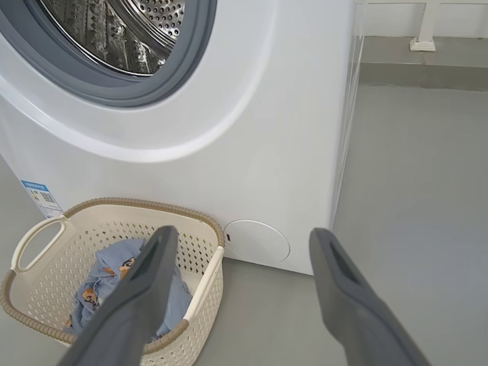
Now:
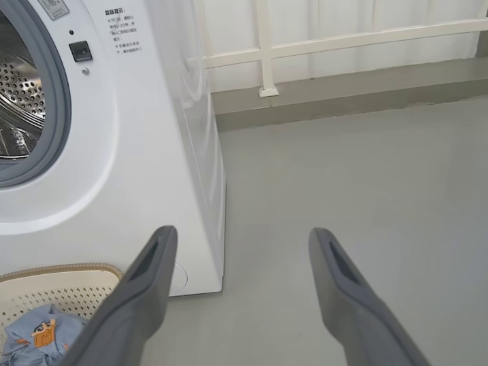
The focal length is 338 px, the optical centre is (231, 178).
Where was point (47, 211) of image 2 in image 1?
[159, 142]
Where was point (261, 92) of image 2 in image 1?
[413, 45]
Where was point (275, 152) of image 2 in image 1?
[413, 124]
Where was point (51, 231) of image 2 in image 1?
[159, 165]
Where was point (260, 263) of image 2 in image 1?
[377, 256]
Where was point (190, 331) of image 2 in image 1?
[282, 311]
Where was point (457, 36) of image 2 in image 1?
out of view
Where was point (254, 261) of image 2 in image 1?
[369, 251]
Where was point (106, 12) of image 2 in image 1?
out of view
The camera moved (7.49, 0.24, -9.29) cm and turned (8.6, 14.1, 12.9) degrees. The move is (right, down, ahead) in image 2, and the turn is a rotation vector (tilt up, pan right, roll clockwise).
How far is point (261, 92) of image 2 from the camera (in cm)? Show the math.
Match in image 1: (413, 45)
Lens distortion: small
Corrected for the turn = (413, 45) rotated by (-8.6, -14.1, -12.9) degrees = (287, 85)
Shift in x = 287 - 261 = 26 px
Pixels from centre = 287 - 231 = 56 px
Depth = (focal length × move right - pixels from centre × move ahead) / shift = (338 × 7.49 - 56 × (-9.29)) / 26 = (2531.62 - (-520.24)) / 26 = 3051.86 / 26 = 117.4 cm
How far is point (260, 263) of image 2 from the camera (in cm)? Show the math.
Match in image 1: (377, 256)
Lens distortion: small
Corrected for the turn = (377, 256) rotated by (-8.6, -14.1, -12.9) degrees = (309, 278)
Shift in x = 309 - 260 = 49 px
Pixels from centre = 309 - 231 = 78 px
Depth = (focal length × move right - pixels from centre × move ahead) / shift = (338 × 7.49 - 78 × (-9.29)) / 49 = (2531.62 - (-724.62)) / 49 = 3256.24 / 49 = 66.5 cm
